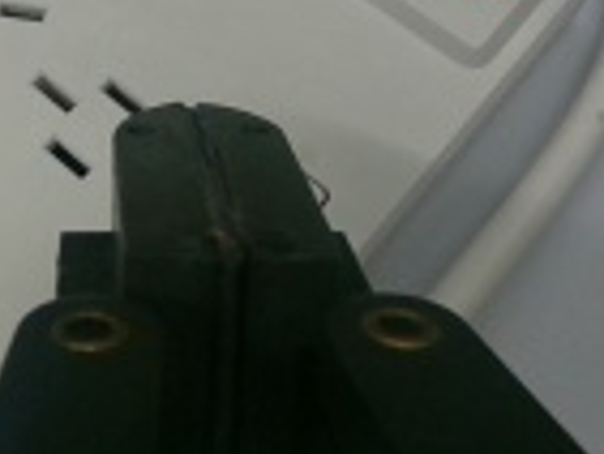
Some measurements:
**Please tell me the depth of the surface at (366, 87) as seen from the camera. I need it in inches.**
5.6

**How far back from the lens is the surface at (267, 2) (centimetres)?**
14.6

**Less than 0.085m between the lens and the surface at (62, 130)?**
nope

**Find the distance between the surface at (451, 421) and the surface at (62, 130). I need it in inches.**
3.5

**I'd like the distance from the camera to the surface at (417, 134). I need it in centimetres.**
14.2

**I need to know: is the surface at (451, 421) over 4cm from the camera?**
yep

